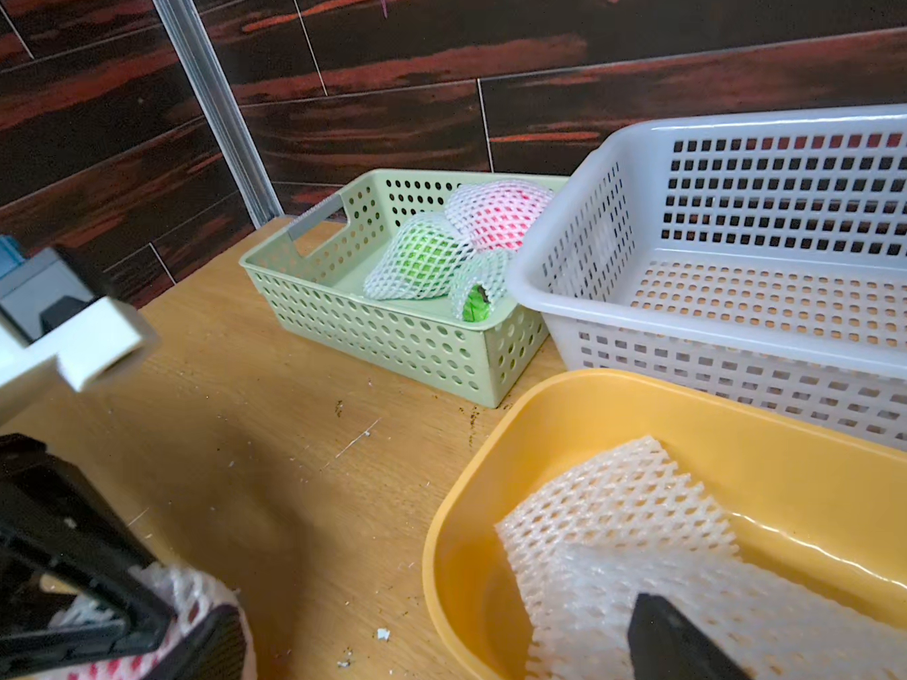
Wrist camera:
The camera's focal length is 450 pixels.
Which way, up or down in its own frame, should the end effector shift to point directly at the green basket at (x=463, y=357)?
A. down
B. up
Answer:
A. down
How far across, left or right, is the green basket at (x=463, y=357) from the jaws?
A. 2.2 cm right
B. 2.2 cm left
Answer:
A. 2.2 cm right
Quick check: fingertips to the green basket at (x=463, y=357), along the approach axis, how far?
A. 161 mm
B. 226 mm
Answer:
B. 226 mm
